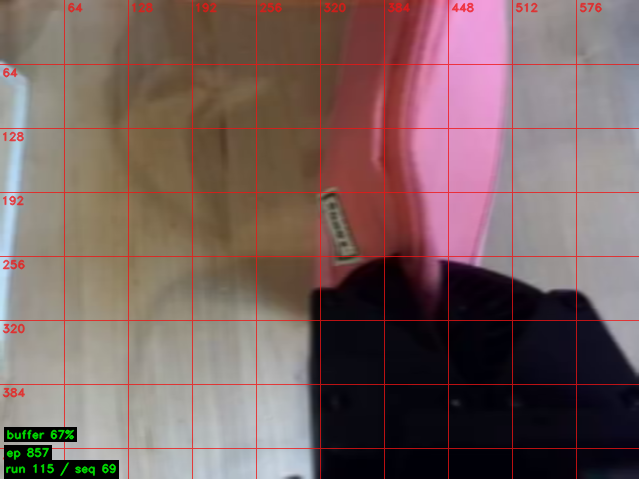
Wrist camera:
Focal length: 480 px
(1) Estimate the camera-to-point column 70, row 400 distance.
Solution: 270 mm
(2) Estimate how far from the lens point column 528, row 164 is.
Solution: 276 mm
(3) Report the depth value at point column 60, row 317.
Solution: 278 mm
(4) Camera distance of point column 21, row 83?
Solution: 295 mm
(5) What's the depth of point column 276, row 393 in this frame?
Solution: 264 mm
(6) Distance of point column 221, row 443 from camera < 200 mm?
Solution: nope
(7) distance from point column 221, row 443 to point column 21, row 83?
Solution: 249 mm
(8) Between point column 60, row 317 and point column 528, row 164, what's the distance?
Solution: 282 mm
